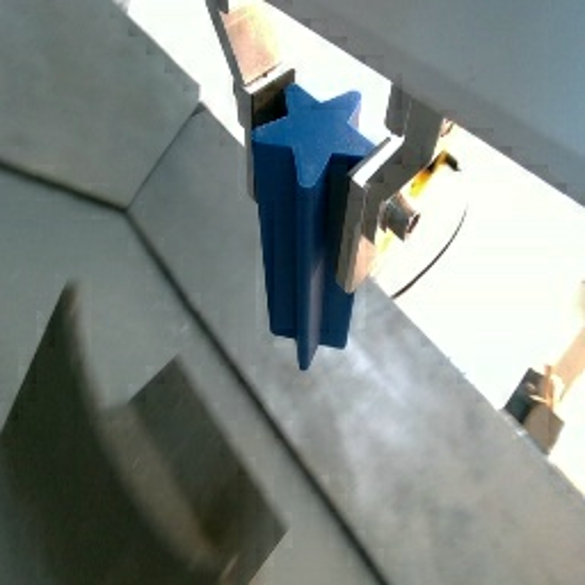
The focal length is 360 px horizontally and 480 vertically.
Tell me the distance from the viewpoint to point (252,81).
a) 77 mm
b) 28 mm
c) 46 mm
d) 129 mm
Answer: d
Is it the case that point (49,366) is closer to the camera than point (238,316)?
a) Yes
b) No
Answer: a
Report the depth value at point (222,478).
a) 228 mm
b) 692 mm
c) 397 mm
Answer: a
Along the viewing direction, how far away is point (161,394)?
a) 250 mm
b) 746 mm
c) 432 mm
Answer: a
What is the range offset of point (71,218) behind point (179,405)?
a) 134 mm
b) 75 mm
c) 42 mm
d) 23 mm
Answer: a
